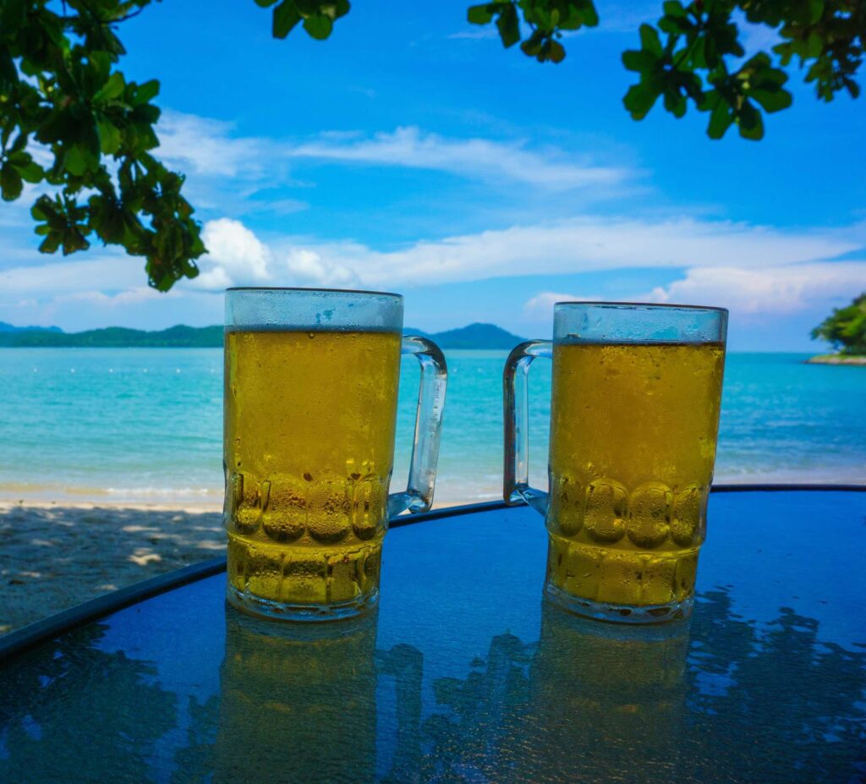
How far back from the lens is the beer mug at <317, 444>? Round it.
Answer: approx. 57 cm
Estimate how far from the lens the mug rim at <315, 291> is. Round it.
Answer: approx. 56 cm
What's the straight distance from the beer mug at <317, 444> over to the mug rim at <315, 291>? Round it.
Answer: approx. 7 cm
